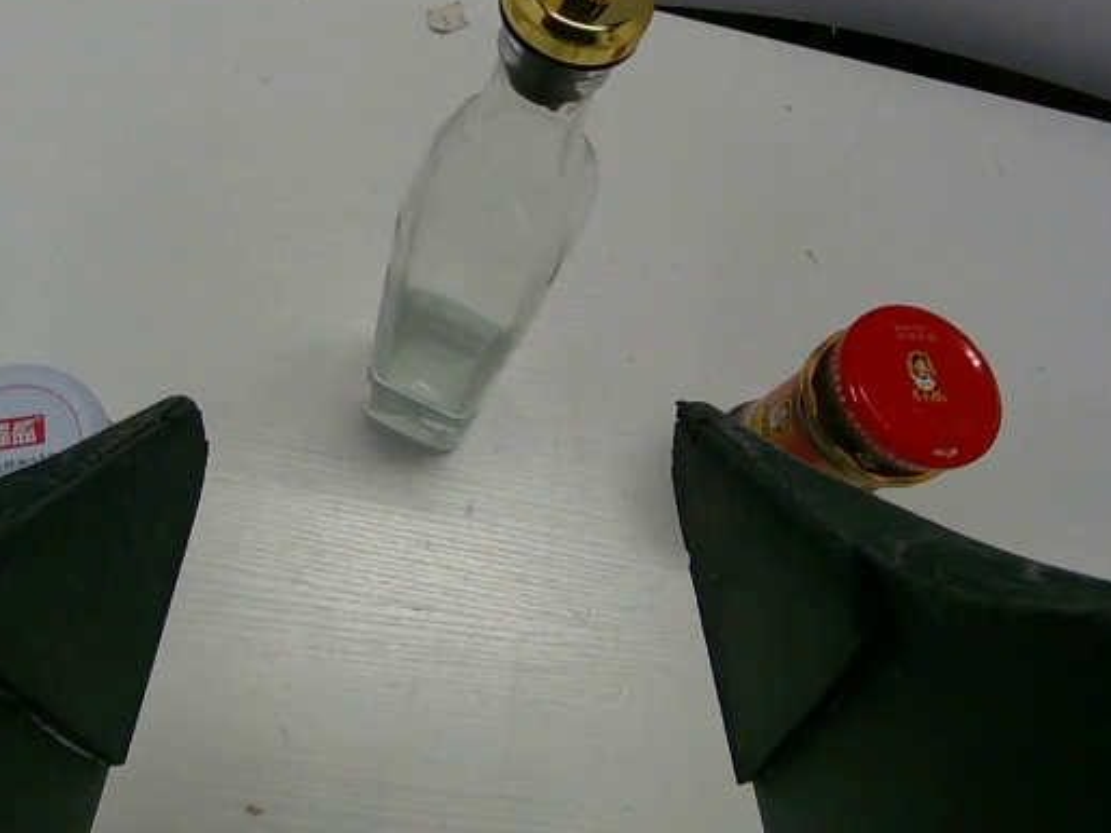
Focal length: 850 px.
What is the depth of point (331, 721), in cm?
35.4
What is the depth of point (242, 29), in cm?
50.0
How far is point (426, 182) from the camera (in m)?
0.26
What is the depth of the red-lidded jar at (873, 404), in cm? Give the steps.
Physical span ≈ 6.1 cm
Edge pixels: (825, 341), (929, 478)
Span in pixels = sqrt((929 - 825)^2 + (478 - 341)^2) = 172 px
Depth = focal length * physical span / span in pixels = 850 * 6.1 / 172 = 30.1 cm
